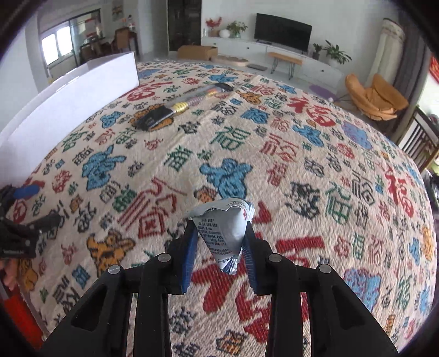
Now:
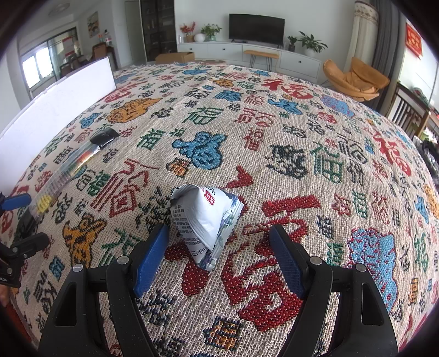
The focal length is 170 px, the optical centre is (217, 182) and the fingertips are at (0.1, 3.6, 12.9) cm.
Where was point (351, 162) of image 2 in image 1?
[360, 205]
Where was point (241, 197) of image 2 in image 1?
[260, 233]
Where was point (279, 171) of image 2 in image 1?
[295, 210]
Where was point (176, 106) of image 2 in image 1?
[203, 121]
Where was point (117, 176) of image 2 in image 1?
[144, 195]
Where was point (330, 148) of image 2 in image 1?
[344, 188]
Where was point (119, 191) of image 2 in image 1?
[147, 212]
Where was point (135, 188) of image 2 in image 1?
[163, 212]
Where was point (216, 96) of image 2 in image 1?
[243, 115]
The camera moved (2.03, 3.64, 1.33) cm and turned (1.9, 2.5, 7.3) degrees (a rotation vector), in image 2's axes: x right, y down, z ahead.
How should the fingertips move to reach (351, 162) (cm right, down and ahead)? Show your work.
Same point in image 1: (360, 205)
Lens distortion: too large to triangulate
Depth by eye ≈ 15.7 cm
Right of the camera ≈ 16.3 cm
Down from the camera ≈ -2.4 cm
From the fingertips = (right, down, depth) - fingertips = (16.3, -2.4, 15.7) - (0.1, 3.6, 12.9) = (16.2, -6.0, 2.8) cm
Would closing now pinch that exact spot? no
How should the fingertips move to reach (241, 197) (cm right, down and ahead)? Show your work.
Same point in image 1: (260, 233)
Lens distortion: too large to triangulate
Depth by eye ≈ 14.0 cm
Right of the camera = (x - centre x) * depth / focal length = (241 - 217) * 14.0 / 170 = 2.0 cm
Down from the camera = (y - centre y) * depth / focal length = (197 - 182) * 14.0 / 170 = 1.2 cm
From the fingertips = (right, down, depth) - fingertips = (2.0, 1.2, 14.0) - (0.1, 3.6, 12.9) = (1.9, -2.4, 1.1) cm
Would closing now pinch that exact spot? no
